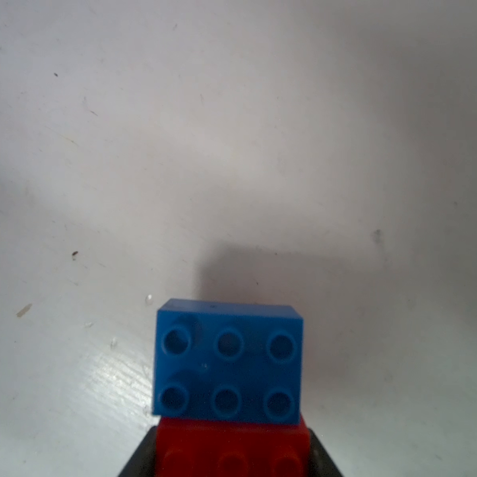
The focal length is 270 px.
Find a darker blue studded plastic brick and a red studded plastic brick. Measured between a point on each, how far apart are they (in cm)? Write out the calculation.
Darker blue studded plastic brick: at (204, 391), depth ≈ 7.4 cm
Red studded plastic brick: at (199, 448), depth ≈ 7.1 cm
Offset across the image ≈ 1.3 cm
Depth offset = 7.4 - 7.1 = 0.3 cm
Distance = √(offset across the image² + depth offset²) = √(1.3² + 0.3²) = 1.3 cm
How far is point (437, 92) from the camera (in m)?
0.102
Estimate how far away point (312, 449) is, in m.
0.076
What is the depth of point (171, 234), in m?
0.108
